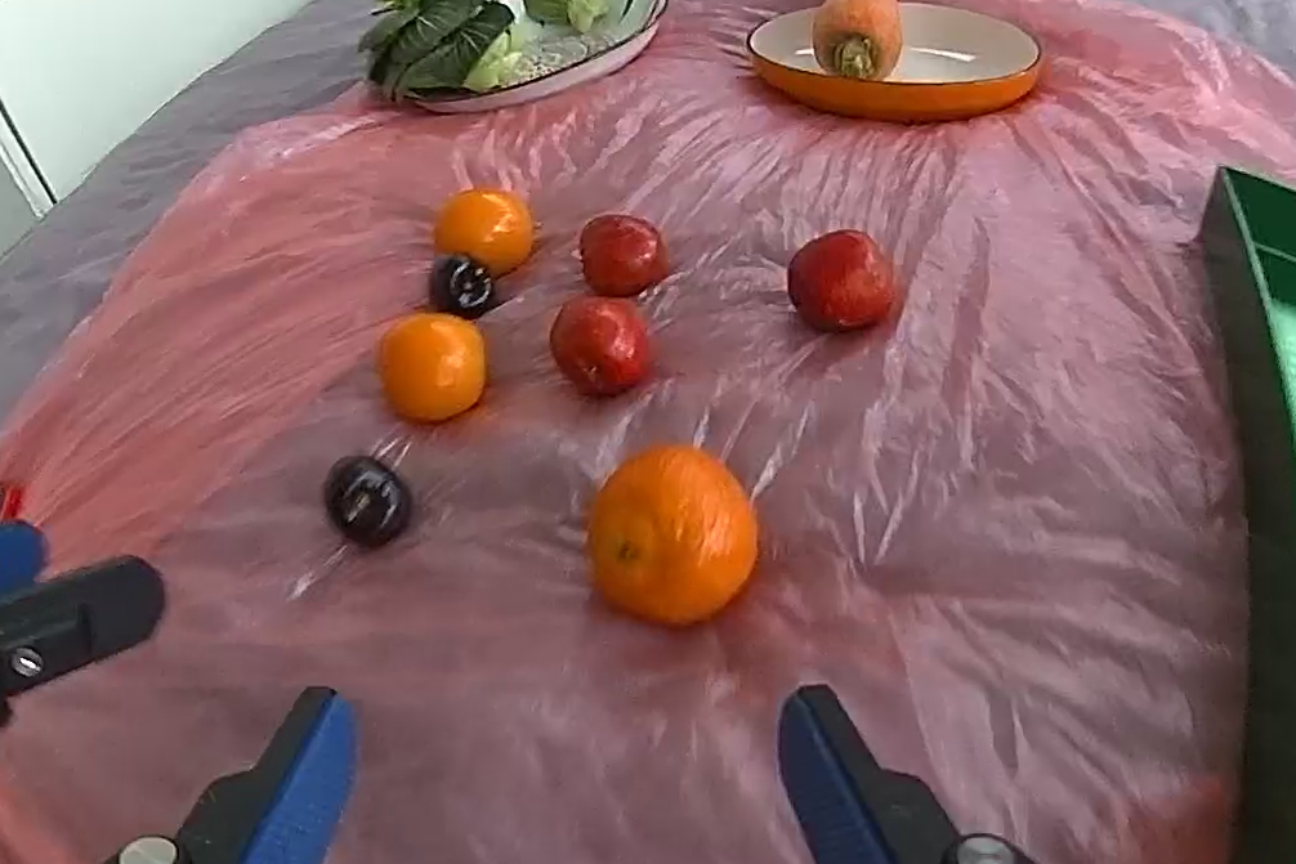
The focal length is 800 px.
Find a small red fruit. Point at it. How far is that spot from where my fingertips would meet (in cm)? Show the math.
Where the fingertips would meet: at (572, 710), depth ≈ 12.9 cm
Small red fruit: at (600, 334), depth ≈ 24.4 cm
Ahead = object depth − fingertip depth = 24.4 − 12.9 = 11.5 cm
Right of the fingertips ≈ 1.0 cm
Down from the fingertips ≈ -8.6 cm
Total distance = √(ahead² + right² + down²) = √(11.5² + 1.0² + (-8.6)²) = 14.4 cm
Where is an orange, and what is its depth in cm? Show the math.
Position in the image: (671, 542)
Edges: (672, 446), (672, 625)
Apparent size = 625 − 446 = 179 px
Actual size ≈ 4.4 cm
Distance = focal length × actual size ÷ apparent size = 800 × 4.4 ÷ 179 = 19.7 cm
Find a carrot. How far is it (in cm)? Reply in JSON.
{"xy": [858, 31], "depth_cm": 33.0}
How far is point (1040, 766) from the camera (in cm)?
14.3
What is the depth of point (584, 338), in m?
0.245
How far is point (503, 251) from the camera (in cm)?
30.5
